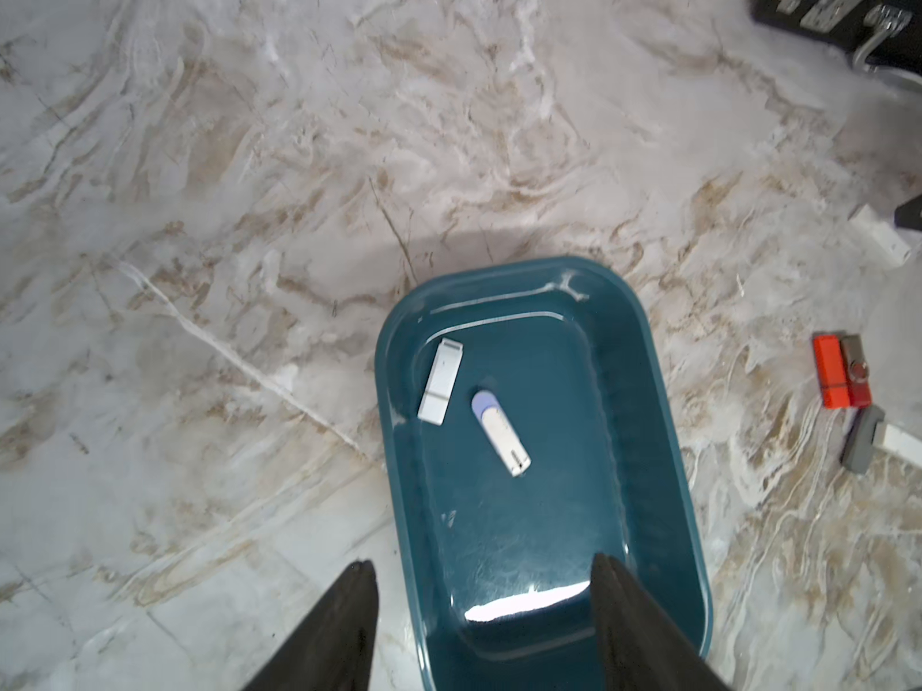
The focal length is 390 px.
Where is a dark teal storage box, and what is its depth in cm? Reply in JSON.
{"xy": [537, 526], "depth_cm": 27.3}
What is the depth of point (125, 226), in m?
0.268
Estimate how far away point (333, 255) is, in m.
0.283
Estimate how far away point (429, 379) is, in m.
0.271
